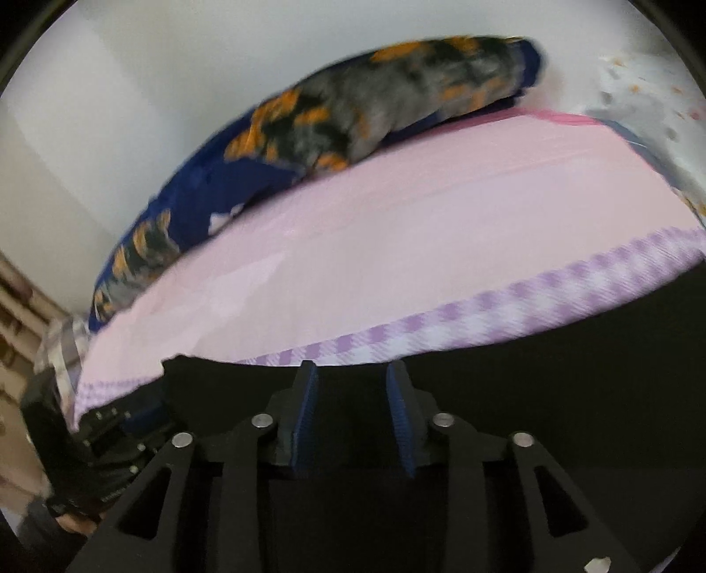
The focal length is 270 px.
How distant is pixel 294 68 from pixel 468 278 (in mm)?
408

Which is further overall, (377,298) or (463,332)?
(377,298)

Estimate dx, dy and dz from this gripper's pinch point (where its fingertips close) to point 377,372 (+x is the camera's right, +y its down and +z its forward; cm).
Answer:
(1.5, 0.7, 2.7)

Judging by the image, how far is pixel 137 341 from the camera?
0.35 metres

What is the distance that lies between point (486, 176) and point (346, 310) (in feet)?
0.60

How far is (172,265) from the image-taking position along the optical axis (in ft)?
1.37

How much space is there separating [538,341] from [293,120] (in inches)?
12.98

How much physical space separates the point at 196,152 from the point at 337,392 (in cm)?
39.1

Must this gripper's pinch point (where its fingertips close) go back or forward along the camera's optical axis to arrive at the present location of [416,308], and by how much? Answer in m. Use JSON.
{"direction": "forward", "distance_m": 0.047}

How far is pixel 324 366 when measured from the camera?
0.576ft

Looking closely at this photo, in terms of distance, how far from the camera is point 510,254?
166 mm

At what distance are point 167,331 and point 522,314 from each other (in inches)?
15.51

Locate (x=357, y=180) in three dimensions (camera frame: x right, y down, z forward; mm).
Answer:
(7, -139, 299)

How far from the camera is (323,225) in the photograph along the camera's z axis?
0.900 feet

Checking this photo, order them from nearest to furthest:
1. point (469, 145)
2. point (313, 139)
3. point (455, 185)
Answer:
point (455, 185), point (469, 145), point (313, 139)

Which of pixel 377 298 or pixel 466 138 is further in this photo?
pixel 466 138

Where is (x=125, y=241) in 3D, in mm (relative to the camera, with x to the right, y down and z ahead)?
(-439, -113, 386)

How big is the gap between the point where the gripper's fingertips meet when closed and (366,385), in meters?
0.03

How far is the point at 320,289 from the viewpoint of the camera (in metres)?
0.22

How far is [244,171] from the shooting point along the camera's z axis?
1.009 feet

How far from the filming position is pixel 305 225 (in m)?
0.29

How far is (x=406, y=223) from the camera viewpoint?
225mm

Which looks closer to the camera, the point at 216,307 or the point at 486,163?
the point at 486,163

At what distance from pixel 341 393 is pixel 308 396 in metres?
0.06

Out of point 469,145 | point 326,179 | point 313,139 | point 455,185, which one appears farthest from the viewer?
point 326,179

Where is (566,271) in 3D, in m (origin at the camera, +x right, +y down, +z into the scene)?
(0.144, -0.019, 0.140)

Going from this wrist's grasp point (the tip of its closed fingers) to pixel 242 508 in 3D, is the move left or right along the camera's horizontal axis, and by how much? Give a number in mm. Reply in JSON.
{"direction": "left", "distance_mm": 26}
